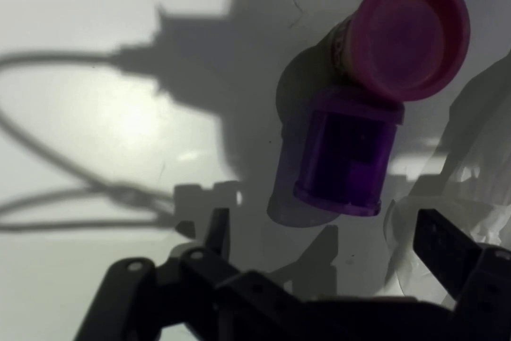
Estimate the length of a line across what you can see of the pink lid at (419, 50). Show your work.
Physical size ~ 5.0 cm
Endpoints: (345, 50), (466, 50)
Size in the image = 466 - 345 = 121 px
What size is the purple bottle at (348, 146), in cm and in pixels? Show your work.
Physical size ~ 5.8 cm
Endpoints: (334, 211), (362, 89)
Size in the image = sqrt((362 - 334)**2 + (211 - 89)**2) = 125 px
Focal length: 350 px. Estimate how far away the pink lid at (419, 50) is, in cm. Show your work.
Depth = focal length * physical size / size in the image = 350 * 5.0 / 121 = 14.5 cm
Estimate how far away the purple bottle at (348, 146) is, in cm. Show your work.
Depth = focal length * physical size / size in the image = 350 * 5.8 / 125 = 16.2 cm
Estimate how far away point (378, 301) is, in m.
0.096
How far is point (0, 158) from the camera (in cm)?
17.7
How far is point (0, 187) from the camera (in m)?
0.180
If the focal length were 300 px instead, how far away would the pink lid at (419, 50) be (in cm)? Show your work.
Depth = focal length * physical size / size in the image = 300 * 5.0 / 121 = 12.4 cm
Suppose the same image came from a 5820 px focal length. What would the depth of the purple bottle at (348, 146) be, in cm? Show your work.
Depth = focal length * physical size / size in the image = 5820 * 5.8 / 125 = 270.0 cm
